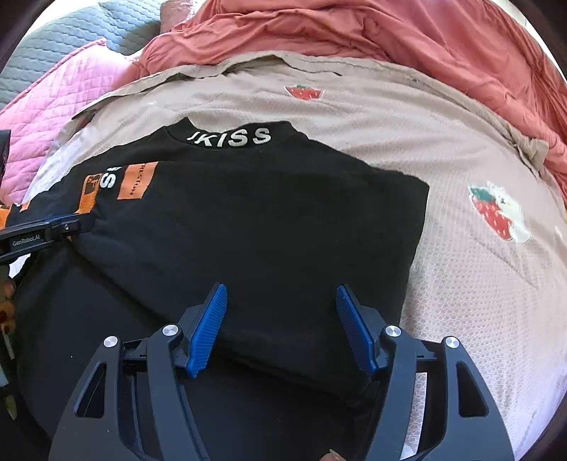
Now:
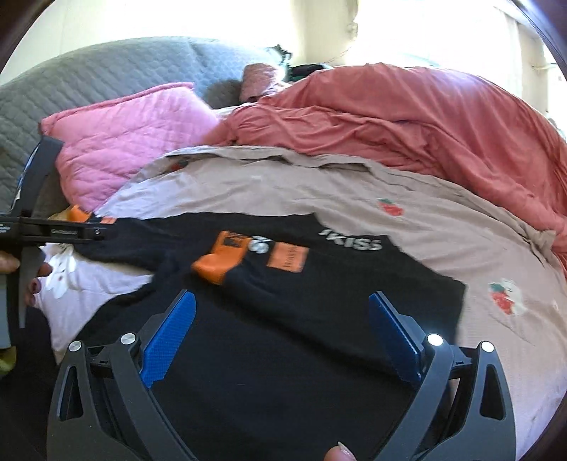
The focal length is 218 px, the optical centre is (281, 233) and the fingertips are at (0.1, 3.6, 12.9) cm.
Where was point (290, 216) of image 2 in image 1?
[158, 130]
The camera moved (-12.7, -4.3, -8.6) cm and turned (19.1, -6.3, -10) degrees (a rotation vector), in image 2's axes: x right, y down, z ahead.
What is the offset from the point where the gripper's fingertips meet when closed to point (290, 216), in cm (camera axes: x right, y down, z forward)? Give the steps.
Same point in image 1: (158, 130)
Lens distortion: too large to triangulate
Estimated depth ≈ 36.5 cm
Right of the camera = (x - centre x) * depth / focal length = (290 - 281) * 36.5 / 218 = 1.5 cm
Down from the camera = (y - centre y) * depth / focal length = (216 - 233) * 36.5 / 218 = -2.8 cm
Offset = (right, down, depth) - fingertips = (1.5, -2.8, 36.5) - (0.1, 3.6, 12.9) = (1.4, -6.4, 23.6) cm
Between the fingers? no
